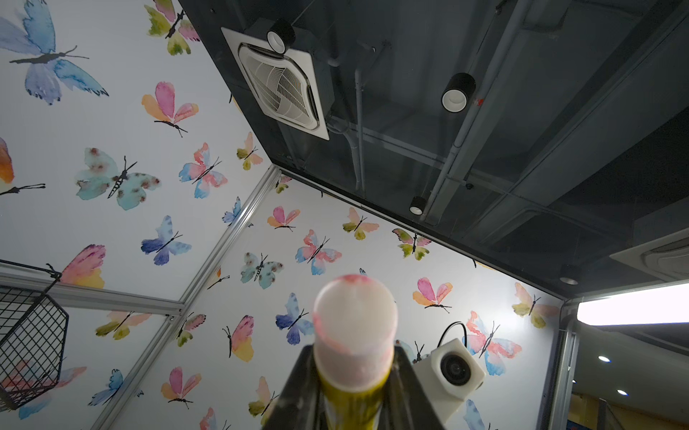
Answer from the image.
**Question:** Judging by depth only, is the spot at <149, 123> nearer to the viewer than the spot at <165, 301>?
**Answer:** yes

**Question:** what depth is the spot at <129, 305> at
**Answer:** 0.598 meters

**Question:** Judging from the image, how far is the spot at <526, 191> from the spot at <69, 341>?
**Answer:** 2.941 meters

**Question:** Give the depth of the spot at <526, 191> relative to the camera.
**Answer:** 2.288 meters

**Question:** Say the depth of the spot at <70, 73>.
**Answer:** 0.381 meters

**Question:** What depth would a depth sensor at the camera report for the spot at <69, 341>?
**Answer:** 0.519 meters

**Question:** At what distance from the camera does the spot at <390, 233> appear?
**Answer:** 0.788 meters

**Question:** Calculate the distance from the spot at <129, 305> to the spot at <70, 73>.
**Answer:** 0.480 meters

